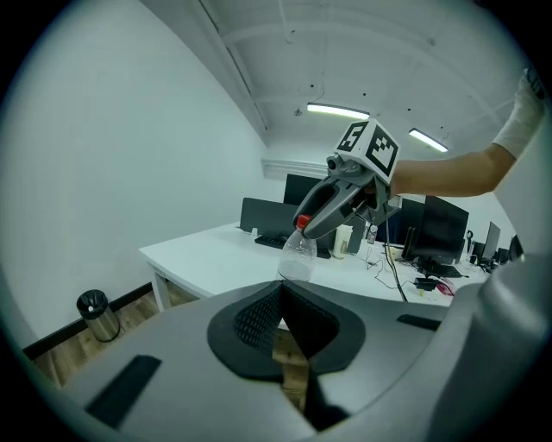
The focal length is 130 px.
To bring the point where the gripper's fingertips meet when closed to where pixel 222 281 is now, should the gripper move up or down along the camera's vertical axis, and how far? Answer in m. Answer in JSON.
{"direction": "down", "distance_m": 0.141}

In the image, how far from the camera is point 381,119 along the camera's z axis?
2084 mm

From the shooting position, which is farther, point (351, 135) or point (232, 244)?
point (232, 244)

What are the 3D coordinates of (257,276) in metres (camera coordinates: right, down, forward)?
(-0.071, 0.202, 0.435)

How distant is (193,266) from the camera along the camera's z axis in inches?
15.89

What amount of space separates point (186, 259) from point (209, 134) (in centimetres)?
163.2

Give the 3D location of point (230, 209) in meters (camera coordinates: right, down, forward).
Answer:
(-0.830, -0.177, 2.234)

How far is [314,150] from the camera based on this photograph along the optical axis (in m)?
3.296

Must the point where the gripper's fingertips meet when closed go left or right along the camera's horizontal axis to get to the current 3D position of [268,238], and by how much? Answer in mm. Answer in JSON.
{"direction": "left", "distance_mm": 64}

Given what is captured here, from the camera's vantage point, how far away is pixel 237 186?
2351 mm

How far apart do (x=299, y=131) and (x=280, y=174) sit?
4.607ft

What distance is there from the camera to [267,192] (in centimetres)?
371.5

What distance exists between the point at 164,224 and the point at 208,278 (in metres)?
1.128

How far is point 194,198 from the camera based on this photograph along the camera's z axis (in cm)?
139.4

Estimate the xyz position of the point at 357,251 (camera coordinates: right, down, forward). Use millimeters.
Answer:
(513, 208, 753)

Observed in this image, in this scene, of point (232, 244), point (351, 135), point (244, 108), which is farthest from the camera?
point (244, 108)

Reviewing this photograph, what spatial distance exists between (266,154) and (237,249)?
358.7 cm

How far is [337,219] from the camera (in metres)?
0.166

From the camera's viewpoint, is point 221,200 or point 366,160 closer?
point 366,160

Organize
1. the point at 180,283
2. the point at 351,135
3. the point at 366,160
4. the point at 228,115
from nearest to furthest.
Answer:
1. the point at 366,160
2. the point at 351,135
3. the point at 180,283
4. the point at 228,115

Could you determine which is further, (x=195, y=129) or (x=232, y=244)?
(x=195, y=129)

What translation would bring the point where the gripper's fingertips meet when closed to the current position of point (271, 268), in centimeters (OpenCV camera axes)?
(-3.3, 14.5, 39.3)

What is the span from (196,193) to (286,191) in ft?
3.775

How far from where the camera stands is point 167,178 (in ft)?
3.270

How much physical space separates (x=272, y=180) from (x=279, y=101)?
2033 mm

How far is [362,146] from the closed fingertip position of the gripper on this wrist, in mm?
169

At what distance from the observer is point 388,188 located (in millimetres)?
152
